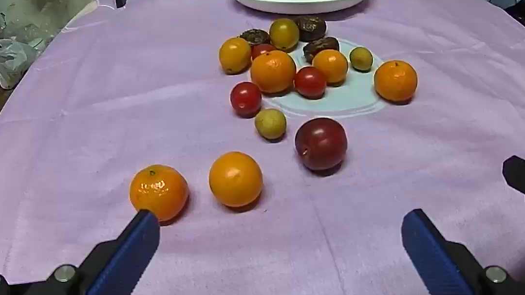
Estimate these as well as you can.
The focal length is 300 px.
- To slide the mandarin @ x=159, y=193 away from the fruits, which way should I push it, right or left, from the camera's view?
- left
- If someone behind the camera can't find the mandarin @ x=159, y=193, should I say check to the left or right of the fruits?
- left
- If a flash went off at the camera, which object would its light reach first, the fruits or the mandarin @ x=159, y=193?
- the mandarin
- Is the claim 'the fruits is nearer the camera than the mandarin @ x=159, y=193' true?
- no
